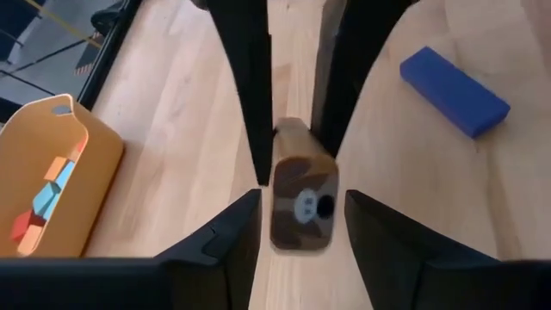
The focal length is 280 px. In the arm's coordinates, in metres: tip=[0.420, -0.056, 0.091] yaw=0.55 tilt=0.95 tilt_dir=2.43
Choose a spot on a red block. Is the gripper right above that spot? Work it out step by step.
Red block: pixel (27, 220)
Spot straight below the gripper: (303, 206)
Error right in the picture ≈ -0.358 m
Error up in the picture ≈ 0.065 m, ignoring height (the point only appears below the landing spot because of the viewpoint)
Picture right, in the arm's axes = (cos(yaw), sin(yaw)) = (cos(0.55), sin(0.55)) = (0.853, 0.523)
Picture up, in the arm's axes = (-sin(yaw), cos(yaw)) = (-0.523, 0.853)
Move = error right · picture right + error up · picture up = -0.358 · (0.853, 0.523) + 0.065 · (-0.523, 0.853) = (-0.339, -0.132) m
New position = tip + move = (0.420, -0.056) + (-0.339, -0.132) = (0.081, -0.188) m
Length of the move = √((-0.339)² + (-0.132)²) = 0.364 m
Lined up (within 0.02 m)? 0.364 ≥ 0.02, so no
